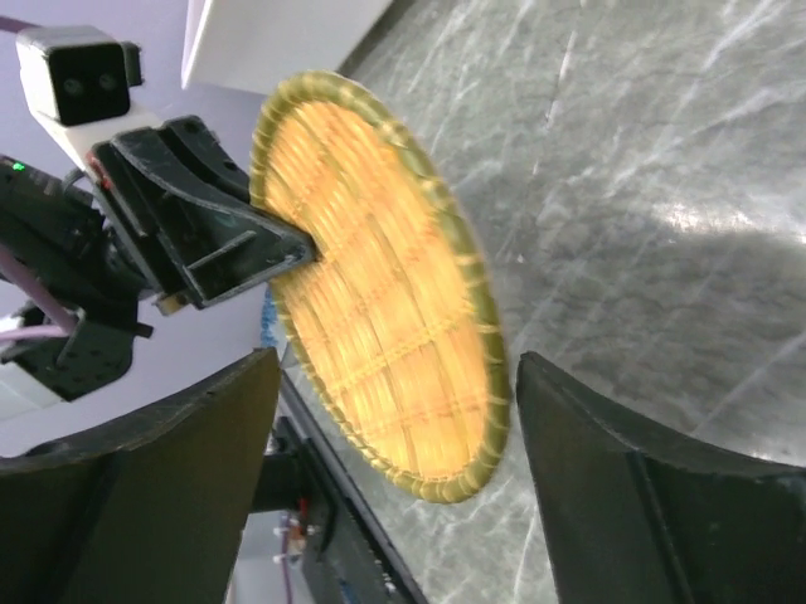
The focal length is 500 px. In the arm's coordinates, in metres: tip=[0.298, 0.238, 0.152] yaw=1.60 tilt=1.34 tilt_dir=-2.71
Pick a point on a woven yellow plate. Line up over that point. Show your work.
Woven yellow plate: at (391, 320)
Spot straight below the gripper: (467, 365)
Gap right in the image ≈ -0.050 m
Gap up in the image ≈ 0.023 m
Image right, in the arm's axes = (cos(yaw), sin(yaw)) = (cos(1.60), sin(1.60)) = (-0.029, 1.000)
Image up, in the arm's axes = (-sin(yaw), cos(yaw)) = (-1.000, -0.029)
Move = gap right × image right + gap up × image up = -0.050 × (-0.029, 1.000) + 0.023 × (-1.000, -0.029) = (-0.022, -0.051) m
New position = tip + move = (0.298, 0.238) + (-0.022, -0.051) = (0.276, 0.187) m
Length of the move = √((-0.022)² + (-0.051)²) = 0.056 m
Lined up already (within 0.02 m)? 0.056 ≥ 0.02, so no
